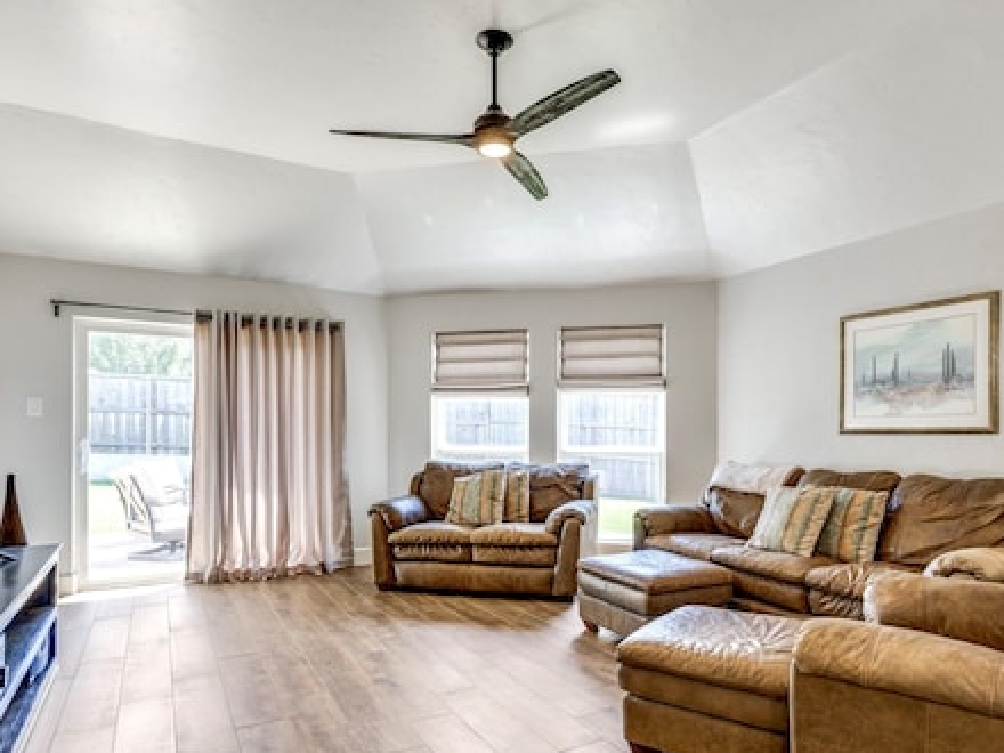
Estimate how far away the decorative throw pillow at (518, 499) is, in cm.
493.4
